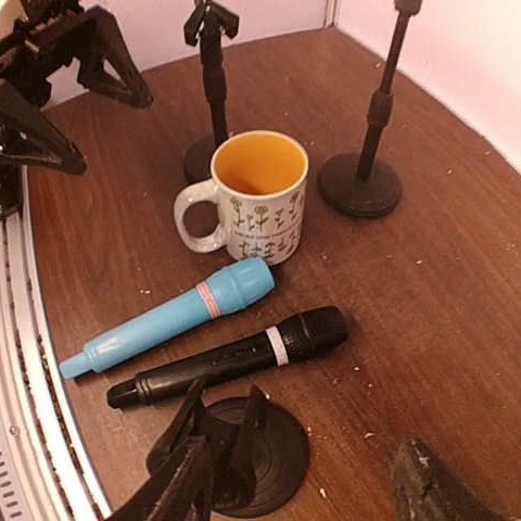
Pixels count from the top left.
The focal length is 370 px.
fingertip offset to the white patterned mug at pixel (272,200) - 2.2 cm left, 1.0 cm up, 23.4 cm forward
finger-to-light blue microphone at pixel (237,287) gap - 25.7 cm
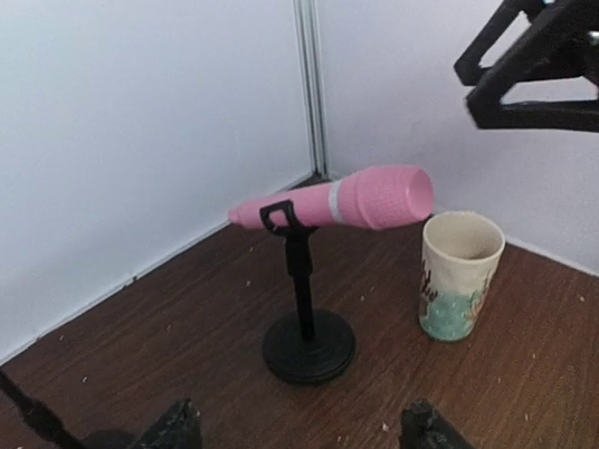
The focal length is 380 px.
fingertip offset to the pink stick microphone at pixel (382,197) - 5.2 cm right, 0.5 cm up, 16.0 cm forward
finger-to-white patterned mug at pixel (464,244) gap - 39.1 cm
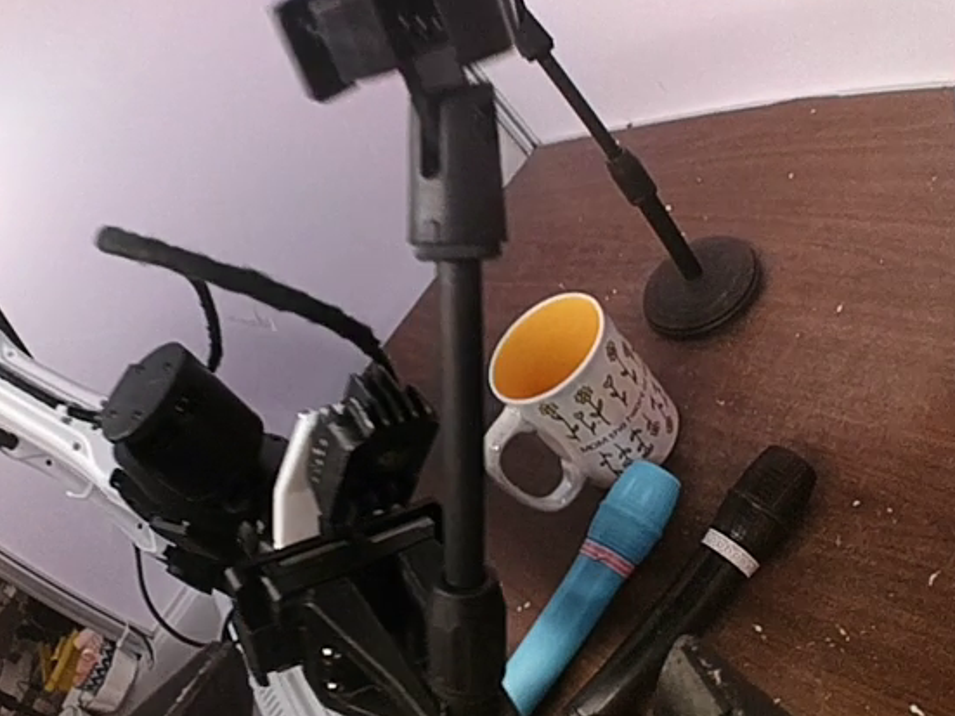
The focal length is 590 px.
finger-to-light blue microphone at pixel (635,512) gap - 27.3 cm
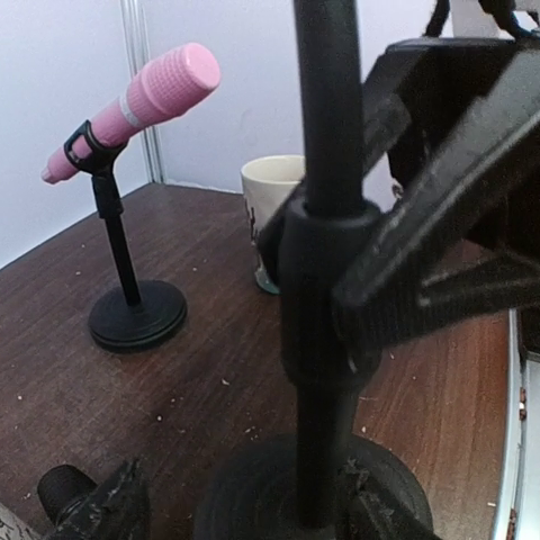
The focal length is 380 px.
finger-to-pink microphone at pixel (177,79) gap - 21.8 cm
